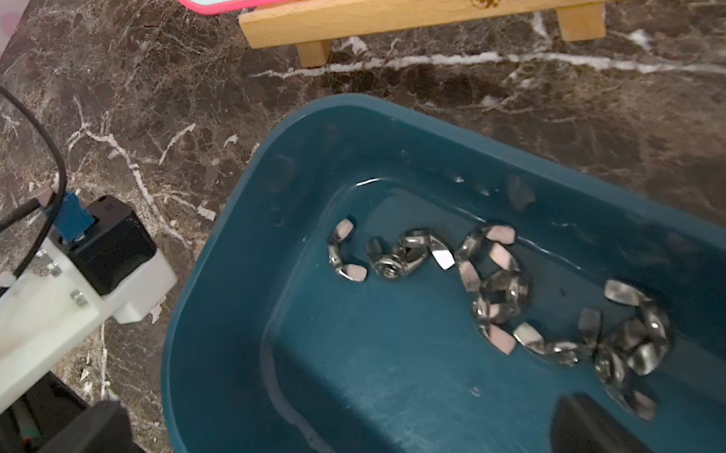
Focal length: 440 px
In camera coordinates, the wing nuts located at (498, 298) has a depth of 208 mm.
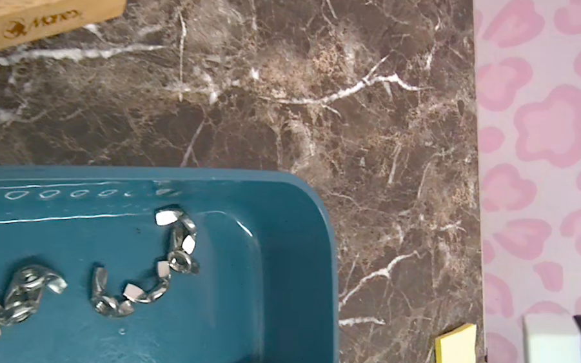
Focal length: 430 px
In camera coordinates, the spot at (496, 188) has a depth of 672 mm.
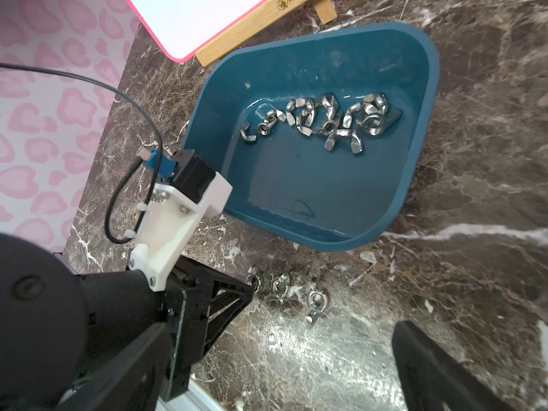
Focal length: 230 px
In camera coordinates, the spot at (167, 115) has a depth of 450 mm.
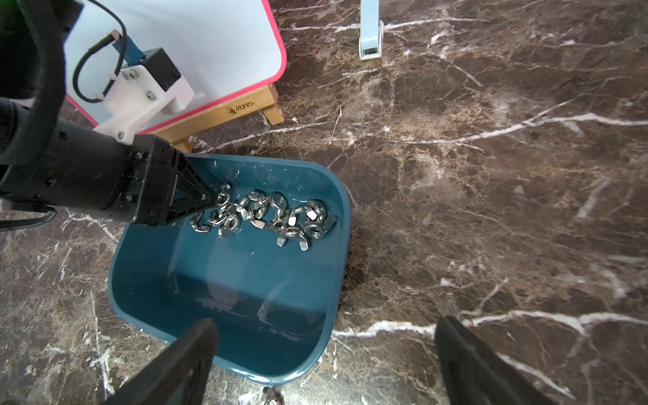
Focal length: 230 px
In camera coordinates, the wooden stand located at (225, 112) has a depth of 277 mm.
